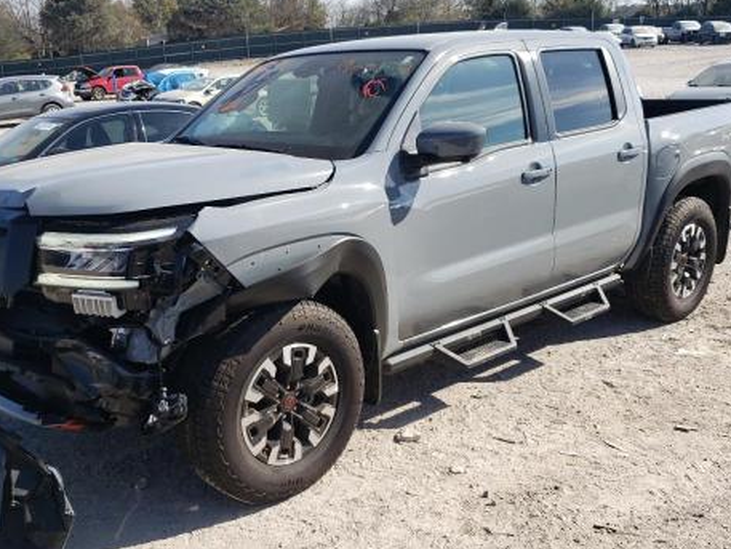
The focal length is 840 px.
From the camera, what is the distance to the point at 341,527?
3548 millimetres

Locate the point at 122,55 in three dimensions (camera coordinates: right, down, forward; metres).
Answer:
(-16.07, -14.47, 55.00)

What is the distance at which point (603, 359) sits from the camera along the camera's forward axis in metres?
5.45

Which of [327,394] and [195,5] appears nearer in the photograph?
[327,394]

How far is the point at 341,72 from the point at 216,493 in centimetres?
224

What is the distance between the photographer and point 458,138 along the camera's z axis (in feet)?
12.4

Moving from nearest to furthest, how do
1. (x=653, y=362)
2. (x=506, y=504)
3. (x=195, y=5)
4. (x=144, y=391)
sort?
(x=144, y=391) < (x=506, y=504) < (x=653, y=362) < (x=195, y=5)

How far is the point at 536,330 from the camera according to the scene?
602 cm

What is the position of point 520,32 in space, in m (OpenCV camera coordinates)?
(0.89, -1.40, 4.92)

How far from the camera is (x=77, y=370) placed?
317cm

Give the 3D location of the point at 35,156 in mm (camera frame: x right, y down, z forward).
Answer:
(-2787, -1002, 6989)

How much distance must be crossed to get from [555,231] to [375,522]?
211cm

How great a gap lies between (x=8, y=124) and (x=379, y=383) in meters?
26.6

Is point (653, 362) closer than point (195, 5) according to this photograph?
Yes

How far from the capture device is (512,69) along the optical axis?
185 inches

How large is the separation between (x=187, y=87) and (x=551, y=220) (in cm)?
2365

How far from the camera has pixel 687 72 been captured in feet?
119

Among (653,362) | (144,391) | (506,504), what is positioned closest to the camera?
(144,391)

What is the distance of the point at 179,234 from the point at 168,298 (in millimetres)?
250

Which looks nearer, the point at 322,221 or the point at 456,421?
the point at 322,221

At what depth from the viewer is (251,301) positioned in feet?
11.2

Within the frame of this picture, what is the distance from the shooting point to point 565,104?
4.98 meters

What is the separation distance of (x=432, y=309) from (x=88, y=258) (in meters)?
1.78
